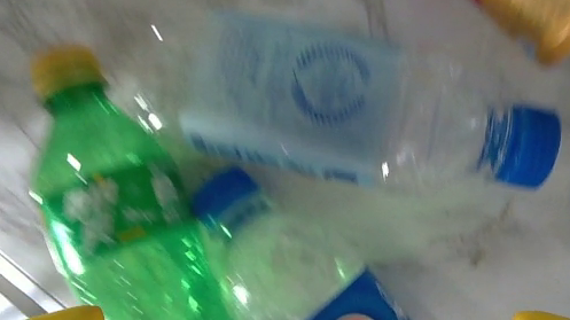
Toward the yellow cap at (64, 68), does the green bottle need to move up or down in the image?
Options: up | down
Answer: up
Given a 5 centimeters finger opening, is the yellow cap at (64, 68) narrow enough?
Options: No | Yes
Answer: Yes
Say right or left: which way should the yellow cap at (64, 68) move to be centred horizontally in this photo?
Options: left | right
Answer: right
